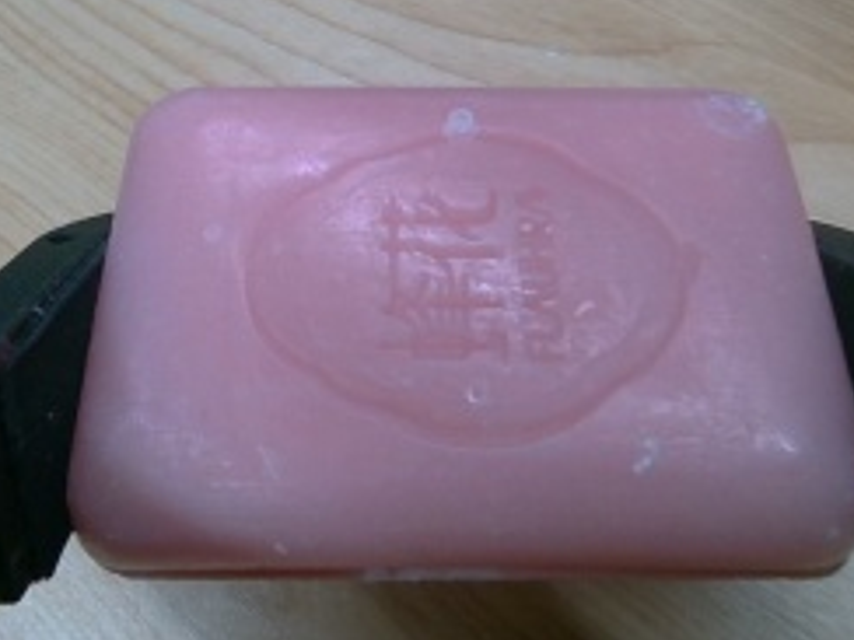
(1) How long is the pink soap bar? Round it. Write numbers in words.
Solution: three inches
